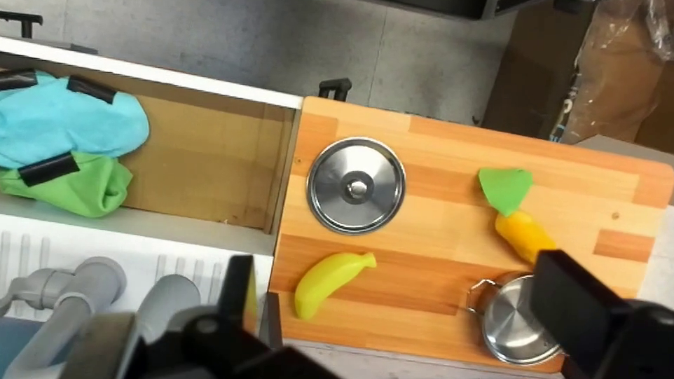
Along the camera's viewing axis, pixel (1,164) is 18.0 in out.
The photo places the pot @ (513,323) at a depth of 21.0 in.
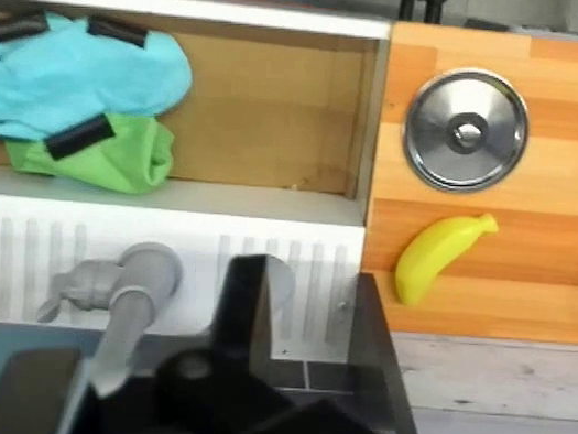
Along the camera's viewing axis, pixel (295,414) is 3.8 in out.
The photo places pixel (515,74) at a depth of 23.6 in.
